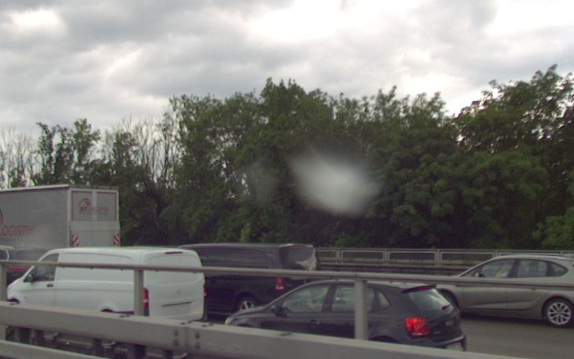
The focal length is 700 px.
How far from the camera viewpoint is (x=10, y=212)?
93.1 ft

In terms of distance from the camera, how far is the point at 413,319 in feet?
30.5

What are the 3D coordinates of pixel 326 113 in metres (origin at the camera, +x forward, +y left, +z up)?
(46.09, -2.48, 4.09)

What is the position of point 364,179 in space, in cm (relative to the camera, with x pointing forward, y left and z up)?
(3790, -404, -2)

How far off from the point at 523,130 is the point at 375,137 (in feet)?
29.5

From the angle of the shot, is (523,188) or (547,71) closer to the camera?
(523,188)

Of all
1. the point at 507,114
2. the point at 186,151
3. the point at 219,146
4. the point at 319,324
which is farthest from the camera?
the point at 186,151

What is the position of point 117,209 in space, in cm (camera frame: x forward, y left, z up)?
(2737, 677, -116)

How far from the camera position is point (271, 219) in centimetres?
4523

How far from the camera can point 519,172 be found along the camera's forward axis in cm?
3393

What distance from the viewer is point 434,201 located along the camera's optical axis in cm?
3354

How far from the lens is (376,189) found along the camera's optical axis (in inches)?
1364

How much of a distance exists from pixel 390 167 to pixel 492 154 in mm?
4917

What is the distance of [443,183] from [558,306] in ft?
56.7

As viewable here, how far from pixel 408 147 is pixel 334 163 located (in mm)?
4365

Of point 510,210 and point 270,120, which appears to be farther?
point 270,120

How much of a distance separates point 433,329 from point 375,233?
3280 centimetres

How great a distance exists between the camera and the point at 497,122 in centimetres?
3622

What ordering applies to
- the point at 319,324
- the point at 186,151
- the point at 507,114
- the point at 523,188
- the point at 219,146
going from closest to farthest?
the point at 319,324, the point at 523,188, the point at 507,114, the point at 219,146, the point at 186,151

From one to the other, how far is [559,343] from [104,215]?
18262 millimetres

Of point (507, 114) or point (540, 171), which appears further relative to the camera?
point (507, 114)

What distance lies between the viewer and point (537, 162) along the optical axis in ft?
115

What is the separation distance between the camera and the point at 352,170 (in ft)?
129
